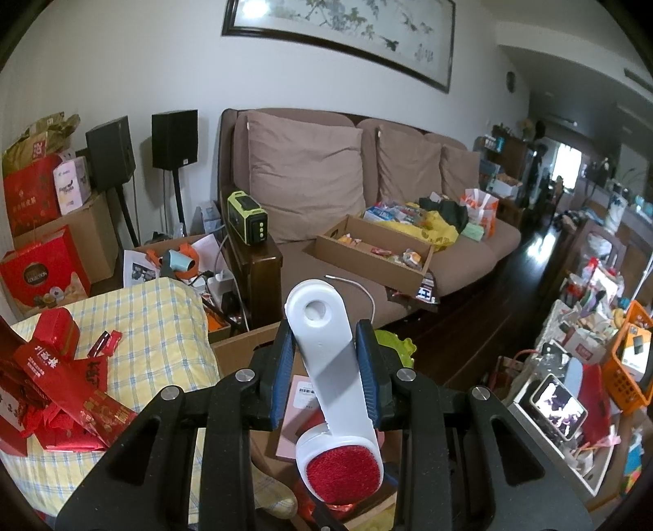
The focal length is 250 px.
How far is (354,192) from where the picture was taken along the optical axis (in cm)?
107.3

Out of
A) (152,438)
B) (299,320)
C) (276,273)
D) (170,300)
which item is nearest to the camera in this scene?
(152,438)

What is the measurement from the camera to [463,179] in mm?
1545

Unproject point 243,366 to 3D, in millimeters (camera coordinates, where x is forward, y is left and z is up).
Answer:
(495, 177, -223)

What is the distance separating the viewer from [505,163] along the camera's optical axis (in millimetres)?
2042

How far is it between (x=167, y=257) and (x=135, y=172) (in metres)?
0.517

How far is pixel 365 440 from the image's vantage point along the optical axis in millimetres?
123

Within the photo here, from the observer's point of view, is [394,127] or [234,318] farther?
[394,127]

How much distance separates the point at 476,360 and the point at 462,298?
1.661 feet

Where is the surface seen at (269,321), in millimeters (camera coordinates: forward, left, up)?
(625, 140, -149)

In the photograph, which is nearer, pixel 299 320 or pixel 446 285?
pixel 299 320

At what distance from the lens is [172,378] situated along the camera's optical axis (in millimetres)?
261

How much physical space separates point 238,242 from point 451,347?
1086mm

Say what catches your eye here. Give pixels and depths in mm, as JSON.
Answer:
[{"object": "yellow checked cloth", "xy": [163, 327], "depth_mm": 327}, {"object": "white handle", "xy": [332, 351], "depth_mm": 109}, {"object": "cluttered brown sofa", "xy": [469, 253], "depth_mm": 1062}]

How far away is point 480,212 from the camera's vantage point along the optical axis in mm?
1133

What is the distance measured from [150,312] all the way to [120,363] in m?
0.113

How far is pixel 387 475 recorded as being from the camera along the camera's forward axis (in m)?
0.144

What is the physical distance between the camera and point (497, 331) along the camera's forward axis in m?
1.199
